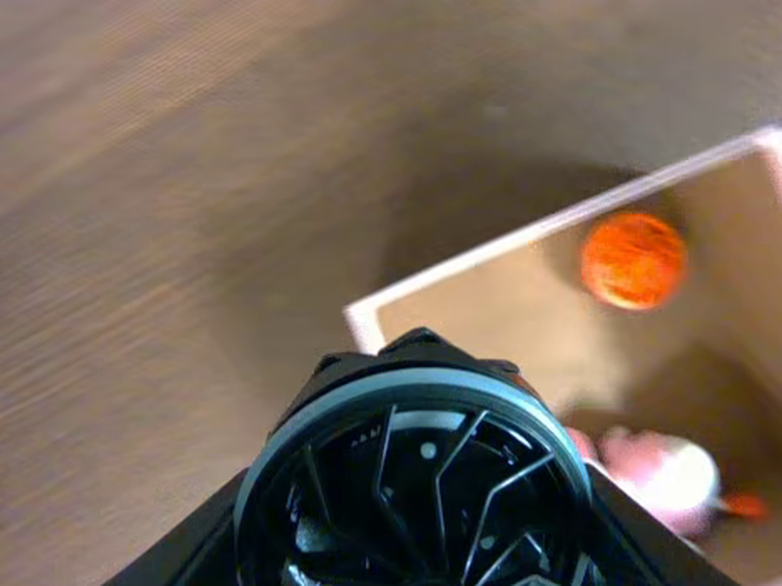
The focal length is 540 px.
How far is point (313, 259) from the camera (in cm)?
31.7
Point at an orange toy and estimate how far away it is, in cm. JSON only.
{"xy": [634, 247], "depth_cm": 29.6}
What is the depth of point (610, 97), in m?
0.32
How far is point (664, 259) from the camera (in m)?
0.29
